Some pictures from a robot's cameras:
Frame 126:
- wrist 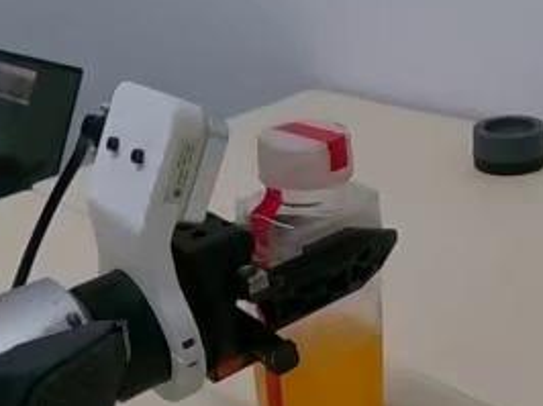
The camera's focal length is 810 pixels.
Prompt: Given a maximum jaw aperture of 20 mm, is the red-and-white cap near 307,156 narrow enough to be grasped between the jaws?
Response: No.

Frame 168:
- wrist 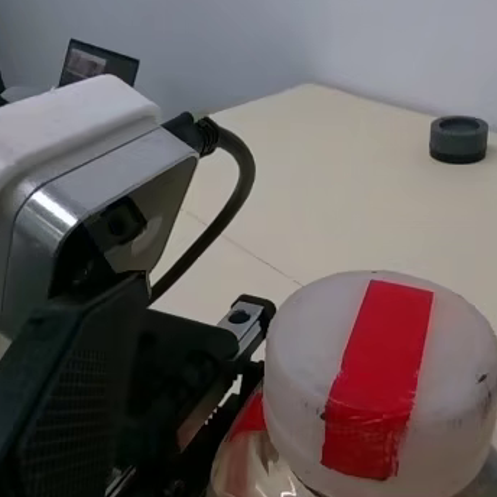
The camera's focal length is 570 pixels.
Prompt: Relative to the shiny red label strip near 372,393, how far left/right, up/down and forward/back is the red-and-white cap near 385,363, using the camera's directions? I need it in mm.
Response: right by 3, up by 3 and forward by 4

